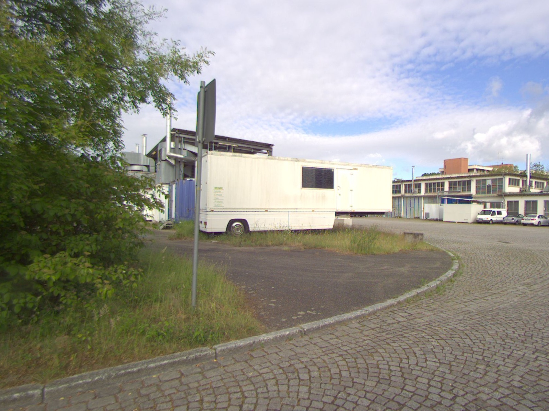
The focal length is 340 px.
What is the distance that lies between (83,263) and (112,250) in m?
0.52

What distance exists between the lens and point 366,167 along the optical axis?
58.6ft

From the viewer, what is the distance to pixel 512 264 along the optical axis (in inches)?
369

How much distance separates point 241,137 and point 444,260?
22.3 meters

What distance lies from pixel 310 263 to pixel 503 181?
5357cm

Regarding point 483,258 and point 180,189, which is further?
point 180,189

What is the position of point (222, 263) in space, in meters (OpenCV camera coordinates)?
(-1.26, 1.36, 8.34)

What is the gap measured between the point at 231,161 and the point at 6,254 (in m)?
10.7

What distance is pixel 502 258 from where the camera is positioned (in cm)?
1052

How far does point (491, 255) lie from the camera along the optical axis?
11.2m

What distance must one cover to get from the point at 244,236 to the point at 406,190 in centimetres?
5869

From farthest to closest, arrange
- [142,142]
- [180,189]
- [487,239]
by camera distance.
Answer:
[142,142] > [180,189] > [487,239]

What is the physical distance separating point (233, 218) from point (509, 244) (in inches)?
498

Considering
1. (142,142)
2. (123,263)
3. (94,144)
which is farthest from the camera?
(142,142)

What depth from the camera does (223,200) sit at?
1459 cm

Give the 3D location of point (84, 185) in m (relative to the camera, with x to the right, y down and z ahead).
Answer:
(-2.70, -0.28, 5.01)

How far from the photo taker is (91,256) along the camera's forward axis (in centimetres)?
511

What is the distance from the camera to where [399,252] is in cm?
1075

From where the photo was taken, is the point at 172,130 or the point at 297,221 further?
the point at 172,130

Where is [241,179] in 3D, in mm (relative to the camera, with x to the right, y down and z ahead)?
(-1431, -1067, 14884)

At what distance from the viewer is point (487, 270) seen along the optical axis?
27.1ft

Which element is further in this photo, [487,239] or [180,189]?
[180,189]

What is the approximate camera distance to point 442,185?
192 feet
